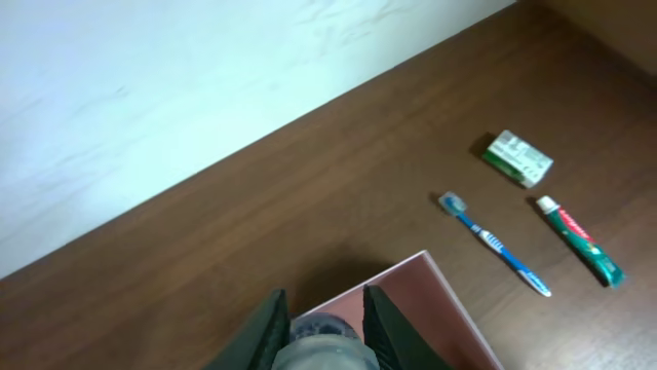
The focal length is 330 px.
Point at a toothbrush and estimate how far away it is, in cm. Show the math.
Pixel: (453, 205)
Opposite edges: (443, 195), (543, 295)
Size in the image = √((543 - 443)² + (295 - 195)²) = 141 px
True size ≈ 18.9 cm
Distance from the camera = focal length × true size / size in the image = 330 × 18.9 / 141 = 44.2 cm
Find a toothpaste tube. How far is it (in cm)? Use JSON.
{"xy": [559, 219], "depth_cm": 48.0}
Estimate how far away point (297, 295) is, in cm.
45.4
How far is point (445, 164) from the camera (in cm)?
54.3
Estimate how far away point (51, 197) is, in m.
0.41
